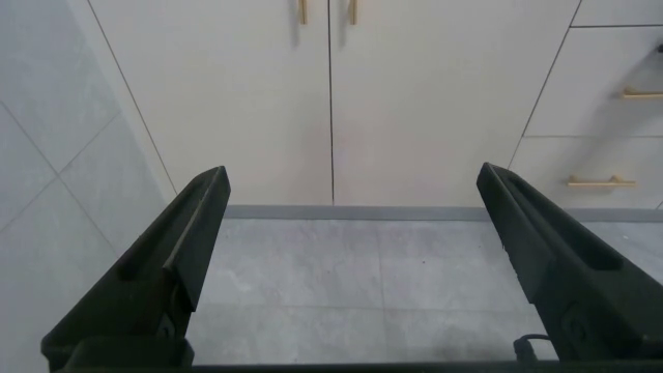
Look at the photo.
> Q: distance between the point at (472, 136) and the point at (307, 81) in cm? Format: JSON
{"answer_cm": 38}
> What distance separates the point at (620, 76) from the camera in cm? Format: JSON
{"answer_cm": 63}
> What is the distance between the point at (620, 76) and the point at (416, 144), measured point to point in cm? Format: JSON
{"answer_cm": 40}
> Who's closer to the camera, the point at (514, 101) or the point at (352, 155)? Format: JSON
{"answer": "point at (514, 101)"}
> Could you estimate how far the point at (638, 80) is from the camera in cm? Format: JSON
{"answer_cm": 63}
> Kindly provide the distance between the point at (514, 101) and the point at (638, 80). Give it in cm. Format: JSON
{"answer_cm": 23}
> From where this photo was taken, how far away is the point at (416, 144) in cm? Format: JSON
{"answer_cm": 76}
